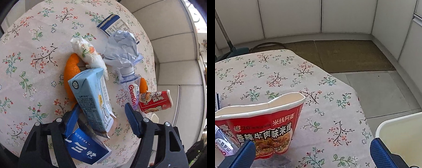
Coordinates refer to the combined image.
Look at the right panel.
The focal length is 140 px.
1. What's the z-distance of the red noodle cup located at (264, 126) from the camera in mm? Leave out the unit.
165
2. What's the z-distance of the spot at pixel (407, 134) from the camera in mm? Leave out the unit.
307
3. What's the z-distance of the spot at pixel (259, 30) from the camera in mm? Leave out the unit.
887
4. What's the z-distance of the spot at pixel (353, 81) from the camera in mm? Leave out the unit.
764
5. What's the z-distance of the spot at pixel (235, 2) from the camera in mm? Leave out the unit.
696
